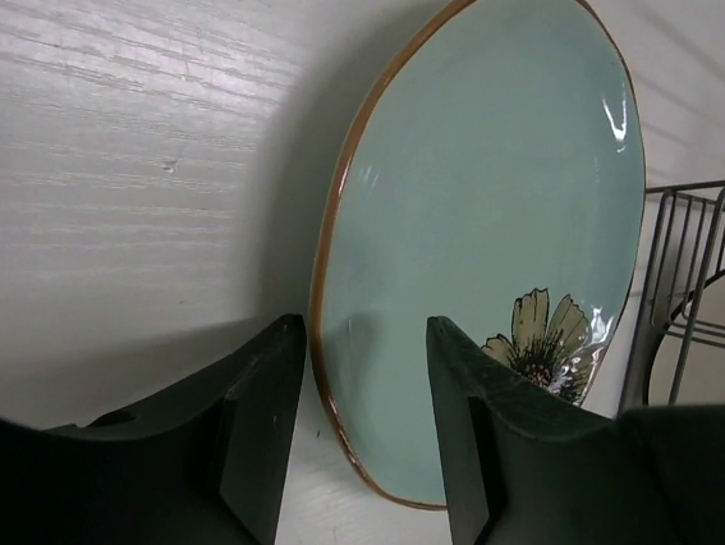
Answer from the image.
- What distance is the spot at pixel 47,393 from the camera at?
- 10.7cm or so.
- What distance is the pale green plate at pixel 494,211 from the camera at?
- 18.2cm or so.
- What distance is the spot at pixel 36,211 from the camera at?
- 9.8cm or so.
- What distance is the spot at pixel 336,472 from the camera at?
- 16.7cm or so.
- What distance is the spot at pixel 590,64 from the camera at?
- 18.7cm or so.
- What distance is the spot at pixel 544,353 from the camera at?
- 22.7cm or so.
